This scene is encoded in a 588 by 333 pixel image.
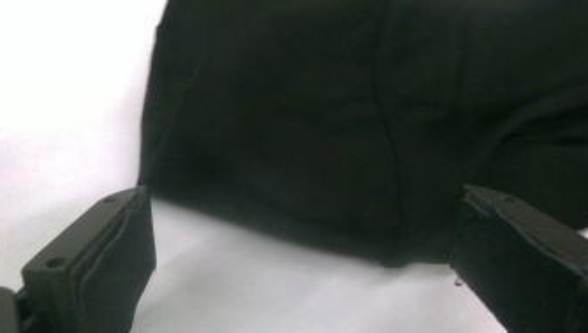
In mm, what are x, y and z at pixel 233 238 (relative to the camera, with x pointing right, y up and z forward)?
(-21, -24, 127)

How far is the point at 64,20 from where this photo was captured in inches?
6.54

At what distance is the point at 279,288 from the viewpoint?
0.125 metres

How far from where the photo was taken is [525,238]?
0.073 m

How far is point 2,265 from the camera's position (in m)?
0.109

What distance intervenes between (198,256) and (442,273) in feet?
0.271

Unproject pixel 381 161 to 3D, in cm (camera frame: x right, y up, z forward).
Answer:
(3.4, 0.2, 15.3)

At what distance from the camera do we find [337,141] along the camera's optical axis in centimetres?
15.5

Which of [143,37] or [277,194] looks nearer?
[277,194]

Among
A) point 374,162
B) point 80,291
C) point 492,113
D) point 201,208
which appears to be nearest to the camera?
point 80,291

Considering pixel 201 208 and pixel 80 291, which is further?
pixel 201 208

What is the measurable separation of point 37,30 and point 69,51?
19 millimetres

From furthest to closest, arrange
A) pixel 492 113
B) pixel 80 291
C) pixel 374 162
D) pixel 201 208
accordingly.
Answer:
pixel 492 113 → pixel 374 162 → pixel 201 208 → pixel 80 291

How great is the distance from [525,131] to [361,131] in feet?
0.252

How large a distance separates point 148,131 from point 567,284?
0.126 metres

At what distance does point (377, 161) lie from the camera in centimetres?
15.3

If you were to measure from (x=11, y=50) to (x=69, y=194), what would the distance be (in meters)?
0.076

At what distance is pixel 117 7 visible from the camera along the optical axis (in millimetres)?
177

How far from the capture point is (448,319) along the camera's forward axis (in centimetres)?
13.2

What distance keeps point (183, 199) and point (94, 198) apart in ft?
0.117

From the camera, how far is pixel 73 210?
12.2 cm

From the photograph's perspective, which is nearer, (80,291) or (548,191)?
(80,291)

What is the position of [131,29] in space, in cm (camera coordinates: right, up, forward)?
(-7.5, 6.3, 17.2)
